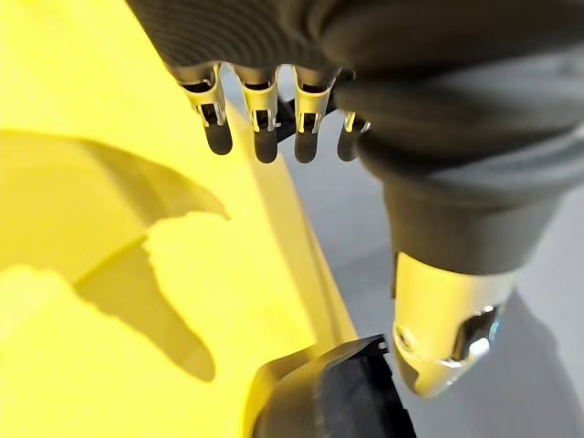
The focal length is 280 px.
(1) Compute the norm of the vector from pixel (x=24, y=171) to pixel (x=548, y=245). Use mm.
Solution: 783 millimetres.
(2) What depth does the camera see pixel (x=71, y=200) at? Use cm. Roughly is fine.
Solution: 12 centimetres.
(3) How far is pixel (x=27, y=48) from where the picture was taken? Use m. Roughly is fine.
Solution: 0.12 metres.
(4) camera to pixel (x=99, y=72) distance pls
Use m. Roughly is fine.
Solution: 0.16 metres.
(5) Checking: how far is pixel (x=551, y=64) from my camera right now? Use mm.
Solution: 44 millimetres.
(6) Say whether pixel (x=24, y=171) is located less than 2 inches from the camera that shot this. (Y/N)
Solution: N.
